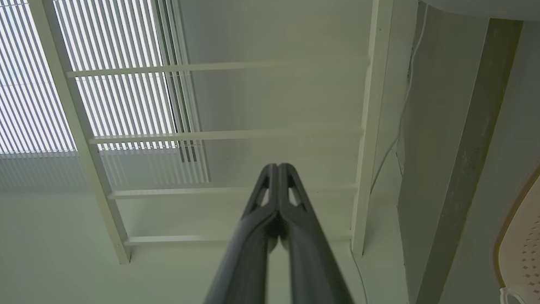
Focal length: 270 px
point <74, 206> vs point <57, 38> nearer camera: point <57, 38>
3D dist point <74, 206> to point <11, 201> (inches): 13
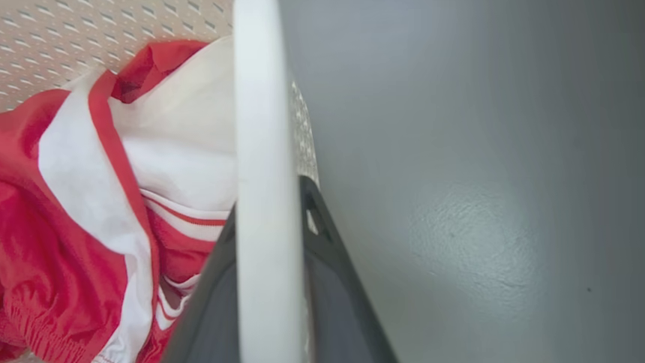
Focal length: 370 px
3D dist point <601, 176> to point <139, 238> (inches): 9
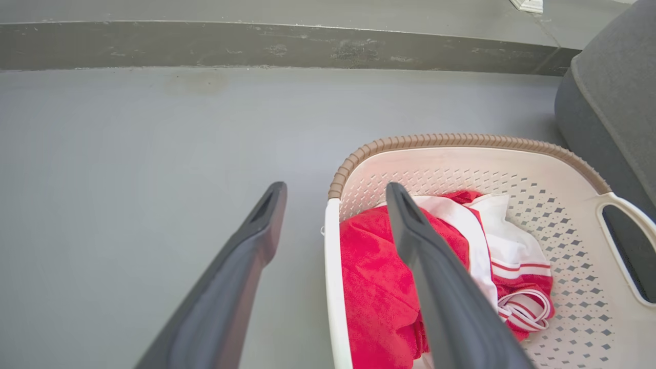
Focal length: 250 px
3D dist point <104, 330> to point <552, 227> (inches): 18
